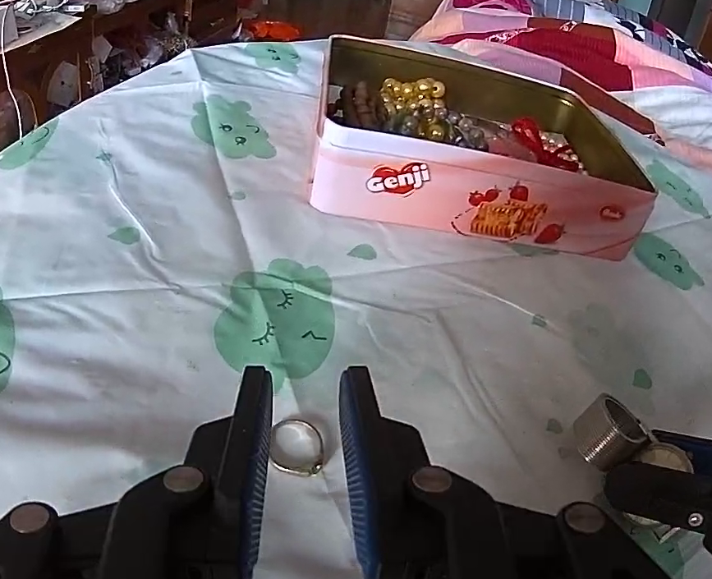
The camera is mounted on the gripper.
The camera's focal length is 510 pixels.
Q1. Need the closer of the green-printed tablecloth located at (99, 278) and the cluttered cabinet located at (33, 47) to the camera.
A1. Closer: the green-printed tablecloth

Q2. In this image, is point (418, 132) over 30 inches away from the camera? Yes or no?
A2. no

Q3. In three-dimensional space, how far apart are the green-printed tablecloth located at (99, 278) and the watch located at (611, 429) in inches?
A3. It's about 7.8 inches.

Q4. Tell me the distance from the viewpoint to the watch located at (611, 429). In inches, please.
A4. Maybe 6.2 inches.

Q5. how far between the open pink tin located at (475, 202) and the cluttered cabinet located at (33, 47)
In inches, please.
A5. ~43.7 inches

Q6. What distance separates the open pink tin located at (475, 202) from the camera in inches?
A6. Its depth is about 9.8 inches.

